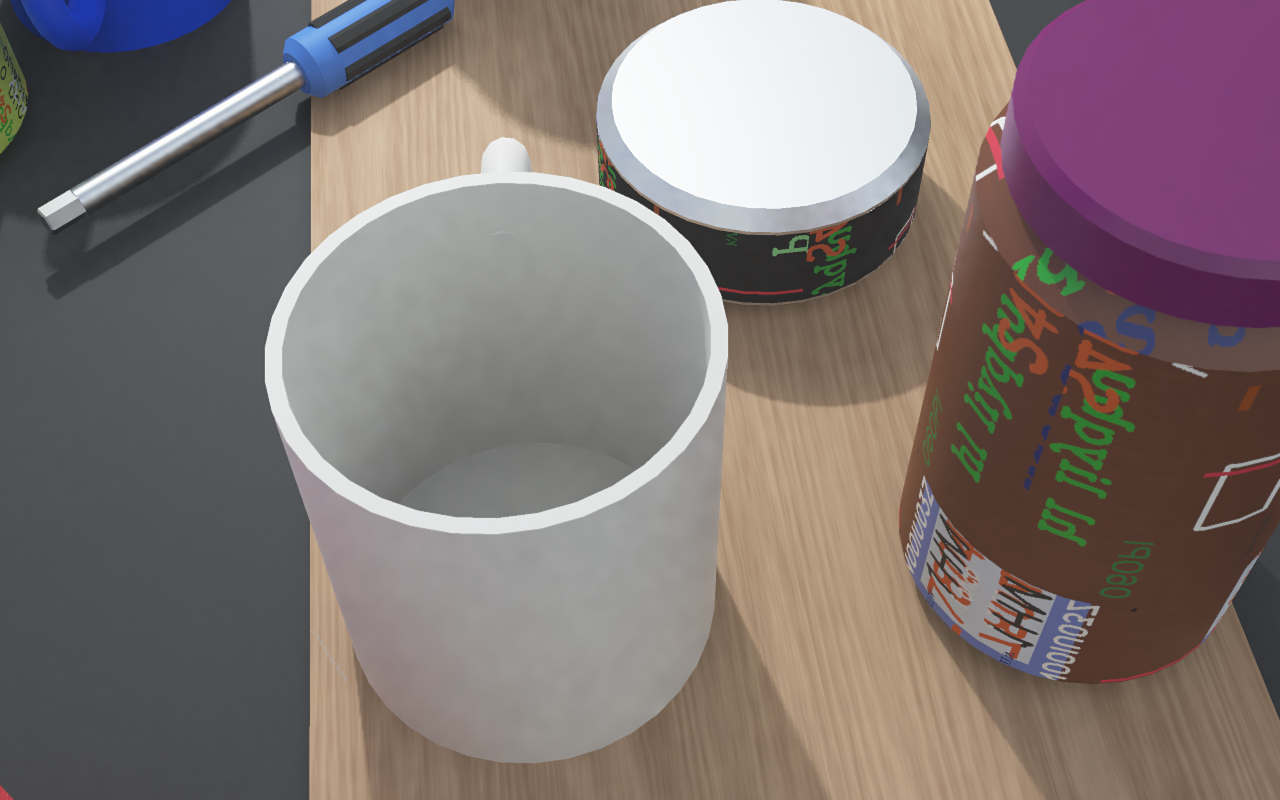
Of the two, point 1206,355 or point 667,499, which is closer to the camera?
point 1206,355

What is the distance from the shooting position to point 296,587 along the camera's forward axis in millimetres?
350

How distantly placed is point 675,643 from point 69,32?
0.793 ft

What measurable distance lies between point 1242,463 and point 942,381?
0.190 feet

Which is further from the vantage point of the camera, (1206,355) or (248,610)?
(248,610)

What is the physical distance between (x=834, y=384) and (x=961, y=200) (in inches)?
2.88

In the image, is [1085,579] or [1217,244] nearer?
[1217,244]

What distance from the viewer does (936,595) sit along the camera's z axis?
1.083 feet

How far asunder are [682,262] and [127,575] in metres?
0.157

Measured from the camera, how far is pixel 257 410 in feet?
1.248

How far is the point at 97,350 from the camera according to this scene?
39.2 cm

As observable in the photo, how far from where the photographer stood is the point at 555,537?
25.2cm

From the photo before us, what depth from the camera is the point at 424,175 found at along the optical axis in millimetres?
424

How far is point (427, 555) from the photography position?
10.09 inches

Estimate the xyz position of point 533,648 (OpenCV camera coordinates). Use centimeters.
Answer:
(-1.9, 4.5, 28.1)

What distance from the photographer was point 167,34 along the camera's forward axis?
461 mm

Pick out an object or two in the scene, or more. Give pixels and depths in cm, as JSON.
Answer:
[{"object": "screwdriver", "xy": [306, 69], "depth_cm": 42.9}]

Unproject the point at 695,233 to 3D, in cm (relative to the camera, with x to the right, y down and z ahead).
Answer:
(1.3, -4.0, 37.4)
